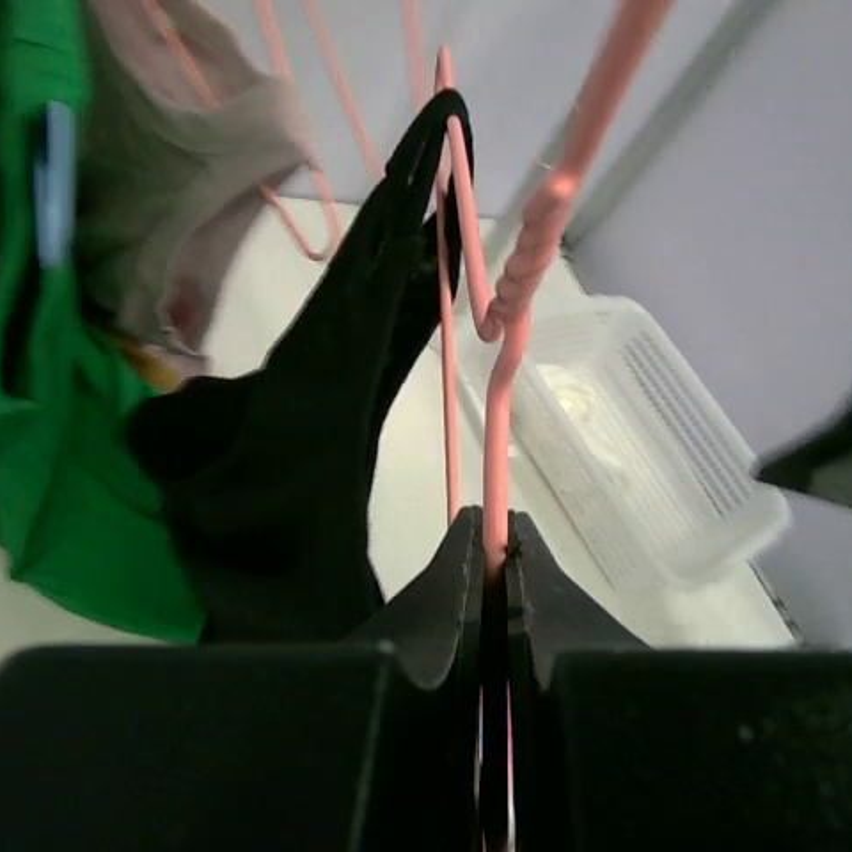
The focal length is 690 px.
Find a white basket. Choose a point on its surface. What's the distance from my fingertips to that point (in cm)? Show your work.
Where the fingertips would meet: pixel (501, 522), depth ≈ 14.9 cm
White basket: pixel (639, 453), depth ≈ 88.0 cm
Ahead = object depth − fingertip depth = 88.0 − 14.9 = 73.1 cm
Right of the fingertips ≈ 16.7 cm
Down from the fingertips ≈ 0.7 cm
Total distance = √(ahead² + right² + down²) = √(73.1² + 16.7² + 0.7²) = 75.0 cm
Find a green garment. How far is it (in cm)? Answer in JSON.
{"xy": [39, 471], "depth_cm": 46.2}
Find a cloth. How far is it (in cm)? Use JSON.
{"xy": [174, 167], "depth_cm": 39.4}
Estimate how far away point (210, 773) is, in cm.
3.0
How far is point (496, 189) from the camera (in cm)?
101.4
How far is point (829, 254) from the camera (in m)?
0.841
